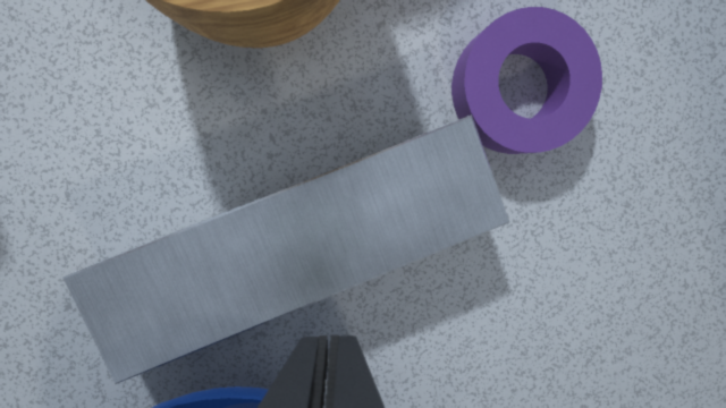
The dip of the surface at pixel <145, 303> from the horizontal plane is 0 deg.
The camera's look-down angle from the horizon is 83 deg.
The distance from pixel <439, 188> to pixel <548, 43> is 7.9 centimeters.
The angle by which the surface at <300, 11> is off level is 89 deg.
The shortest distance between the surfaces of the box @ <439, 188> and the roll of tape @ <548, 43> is 0.4 centimeters.
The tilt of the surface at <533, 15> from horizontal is 0 deg.
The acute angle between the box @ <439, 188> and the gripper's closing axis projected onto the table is 20 deg.
